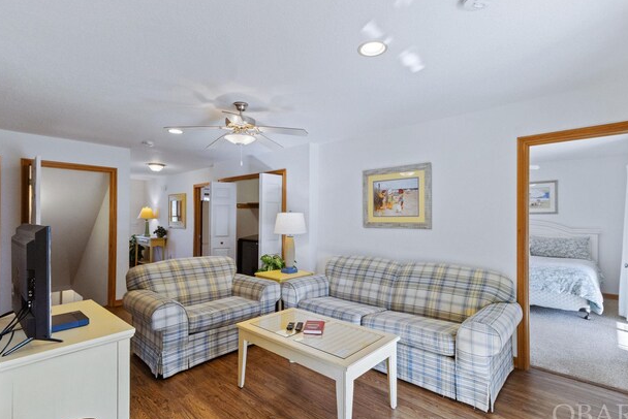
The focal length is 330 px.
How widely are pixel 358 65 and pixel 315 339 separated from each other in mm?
1862

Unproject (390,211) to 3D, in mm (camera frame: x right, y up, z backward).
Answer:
(875, -17, -3759)

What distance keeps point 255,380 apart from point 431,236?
2176 millimetres

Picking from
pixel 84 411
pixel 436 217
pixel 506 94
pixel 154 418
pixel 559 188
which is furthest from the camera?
pixel 559 188

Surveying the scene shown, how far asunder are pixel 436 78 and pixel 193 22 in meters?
1.67

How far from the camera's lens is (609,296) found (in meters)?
5.03

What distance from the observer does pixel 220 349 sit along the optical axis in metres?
2.97

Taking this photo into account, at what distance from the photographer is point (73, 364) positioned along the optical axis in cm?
131

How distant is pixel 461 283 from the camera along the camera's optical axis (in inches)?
117

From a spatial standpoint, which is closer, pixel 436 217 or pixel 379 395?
pixel 379 395

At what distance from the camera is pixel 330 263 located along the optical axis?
12.9ft

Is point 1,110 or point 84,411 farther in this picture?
point 1,110

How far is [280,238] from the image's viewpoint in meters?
4.78

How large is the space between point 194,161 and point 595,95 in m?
5.31

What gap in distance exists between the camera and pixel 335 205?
4302 mm

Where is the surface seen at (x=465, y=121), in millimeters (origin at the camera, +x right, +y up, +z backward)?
(1474, 862, -3221)

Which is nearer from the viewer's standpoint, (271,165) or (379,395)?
(379,395)

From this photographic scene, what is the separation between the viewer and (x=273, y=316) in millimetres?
2740

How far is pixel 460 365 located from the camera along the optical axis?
91.7 inches

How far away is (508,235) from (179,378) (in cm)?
306

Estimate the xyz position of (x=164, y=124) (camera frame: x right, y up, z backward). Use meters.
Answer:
(-1.60, 0.92, -3.49)

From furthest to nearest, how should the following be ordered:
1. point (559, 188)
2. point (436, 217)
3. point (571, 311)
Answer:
1. point (559, 188)
2. point (571, 311)
3. point (436, 217)

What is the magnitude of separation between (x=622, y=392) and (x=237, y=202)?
18.4ft
